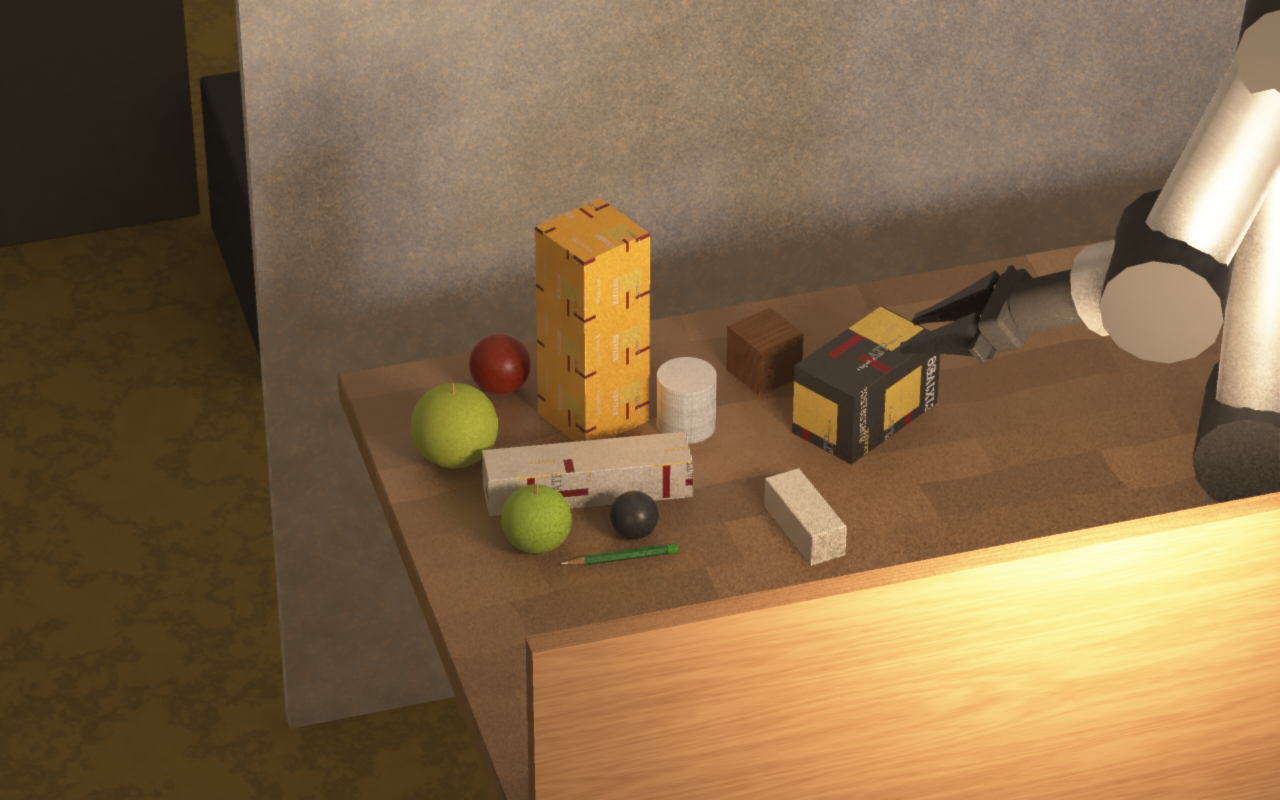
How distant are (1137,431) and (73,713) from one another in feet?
4.50

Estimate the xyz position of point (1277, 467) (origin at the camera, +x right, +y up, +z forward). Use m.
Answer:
(0.524, -0.056, 3.184)

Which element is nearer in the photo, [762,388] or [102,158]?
[762,388]

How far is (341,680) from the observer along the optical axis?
4264 mm

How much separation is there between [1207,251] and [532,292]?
1.15 m

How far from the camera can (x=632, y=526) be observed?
11.054 feet

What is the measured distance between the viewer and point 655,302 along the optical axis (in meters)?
4.08

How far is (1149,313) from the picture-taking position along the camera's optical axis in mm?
3020

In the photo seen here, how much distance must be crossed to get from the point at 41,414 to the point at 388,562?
0.74m

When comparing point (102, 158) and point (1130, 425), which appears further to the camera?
point (102, 158)

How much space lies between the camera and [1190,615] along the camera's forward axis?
9.962 feet

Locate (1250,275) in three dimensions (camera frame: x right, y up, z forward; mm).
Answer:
(489, 100, 3102)

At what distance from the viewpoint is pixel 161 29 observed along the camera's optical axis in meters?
4.89

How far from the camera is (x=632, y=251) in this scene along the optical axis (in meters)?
3.40

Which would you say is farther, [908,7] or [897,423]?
[908,7]

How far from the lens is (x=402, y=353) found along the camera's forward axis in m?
4.02

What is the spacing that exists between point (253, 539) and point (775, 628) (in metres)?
1.72
